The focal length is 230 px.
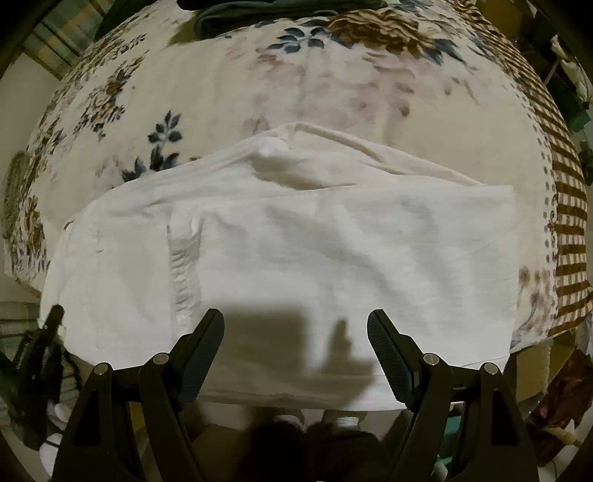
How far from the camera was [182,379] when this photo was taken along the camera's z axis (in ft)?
0.21

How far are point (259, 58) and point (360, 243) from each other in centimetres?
22.5

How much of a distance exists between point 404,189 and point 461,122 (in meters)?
0.13

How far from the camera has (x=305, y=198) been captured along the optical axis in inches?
6.32

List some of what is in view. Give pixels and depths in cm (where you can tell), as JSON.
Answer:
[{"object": "bed", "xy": [371, 122], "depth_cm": 17.0}, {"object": "floral blanket", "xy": [156, 93], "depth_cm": 19.4}, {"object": "white pants", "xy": [297, 237]}]

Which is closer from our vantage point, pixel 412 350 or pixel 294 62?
pixel 412 350

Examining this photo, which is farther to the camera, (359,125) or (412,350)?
(359,125)

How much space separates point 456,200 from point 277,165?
0.477 feet

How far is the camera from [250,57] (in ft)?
0.60

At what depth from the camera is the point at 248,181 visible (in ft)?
0.58

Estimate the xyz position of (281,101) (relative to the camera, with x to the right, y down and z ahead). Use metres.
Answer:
(-0.013, -0.138, 0.177)

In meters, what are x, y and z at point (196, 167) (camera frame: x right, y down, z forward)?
(-0.085, -0.073, 0.175)

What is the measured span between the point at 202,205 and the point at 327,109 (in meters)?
0.14

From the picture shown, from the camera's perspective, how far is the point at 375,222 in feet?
0.50

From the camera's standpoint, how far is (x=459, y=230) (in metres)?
0.14

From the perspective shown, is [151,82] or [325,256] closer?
[325,256]

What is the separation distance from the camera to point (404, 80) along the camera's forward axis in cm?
16.8

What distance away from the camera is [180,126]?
187mm
